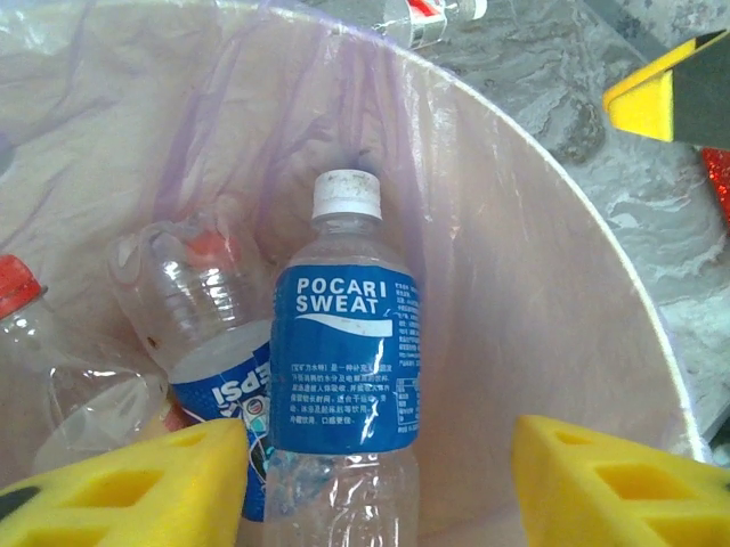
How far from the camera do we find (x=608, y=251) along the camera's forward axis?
0.132m

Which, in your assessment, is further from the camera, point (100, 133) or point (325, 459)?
point (100, 133)

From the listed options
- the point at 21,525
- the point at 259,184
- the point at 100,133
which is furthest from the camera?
the point at 259,184

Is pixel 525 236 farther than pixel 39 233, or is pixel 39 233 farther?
pixel 39 233

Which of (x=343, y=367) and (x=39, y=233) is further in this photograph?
(x=39, y=233)

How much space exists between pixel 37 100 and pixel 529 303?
0.192m

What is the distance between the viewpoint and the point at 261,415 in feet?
0.611

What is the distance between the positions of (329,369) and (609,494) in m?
0.111

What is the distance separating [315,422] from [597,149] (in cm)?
53.0

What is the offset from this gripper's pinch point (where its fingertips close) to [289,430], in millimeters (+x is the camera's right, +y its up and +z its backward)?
(-30, -21, -66)

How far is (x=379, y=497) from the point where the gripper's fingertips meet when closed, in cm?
7.4

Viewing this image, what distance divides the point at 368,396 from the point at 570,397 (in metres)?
0.071

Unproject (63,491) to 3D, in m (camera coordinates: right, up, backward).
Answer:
(-0.044, -0.031, -0.063)

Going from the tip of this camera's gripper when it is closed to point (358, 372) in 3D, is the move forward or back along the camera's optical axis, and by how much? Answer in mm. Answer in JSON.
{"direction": "forward", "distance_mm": 67}

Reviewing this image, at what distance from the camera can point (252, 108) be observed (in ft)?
0.607

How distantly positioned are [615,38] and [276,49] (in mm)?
653

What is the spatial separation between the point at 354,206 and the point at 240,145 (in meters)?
0.063

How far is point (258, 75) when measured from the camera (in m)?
0.172

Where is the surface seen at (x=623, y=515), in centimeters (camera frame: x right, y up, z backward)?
(3.2, -3.0, -5.5)

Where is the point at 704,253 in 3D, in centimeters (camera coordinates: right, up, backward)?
(38.5, 2.4, -51.0)

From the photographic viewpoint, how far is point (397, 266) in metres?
0.180

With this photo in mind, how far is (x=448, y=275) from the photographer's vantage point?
7.78 inches

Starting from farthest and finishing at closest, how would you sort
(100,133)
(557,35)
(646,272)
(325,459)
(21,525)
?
(557,35)
(646,272)
(100,133)
(325,459)
(21,525)

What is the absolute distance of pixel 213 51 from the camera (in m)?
0.164

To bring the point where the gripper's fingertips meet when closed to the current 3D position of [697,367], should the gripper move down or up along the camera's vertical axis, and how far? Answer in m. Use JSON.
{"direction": "down", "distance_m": 0.061}

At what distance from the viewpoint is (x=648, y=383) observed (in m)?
0.126

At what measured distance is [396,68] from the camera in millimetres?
153
